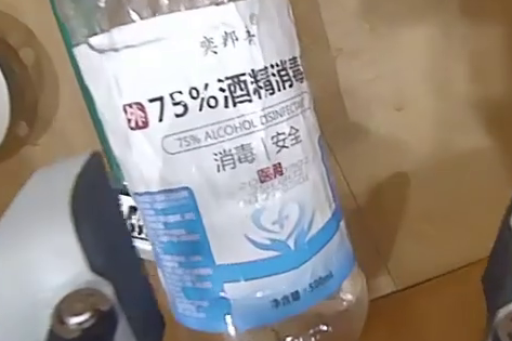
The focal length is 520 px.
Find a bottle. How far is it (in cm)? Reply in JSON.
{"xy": [174, 11], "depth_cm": 13.6}
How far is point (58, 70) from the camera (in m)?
0.203
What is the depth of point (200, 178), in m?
0.147
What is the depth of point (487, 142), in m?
0.199
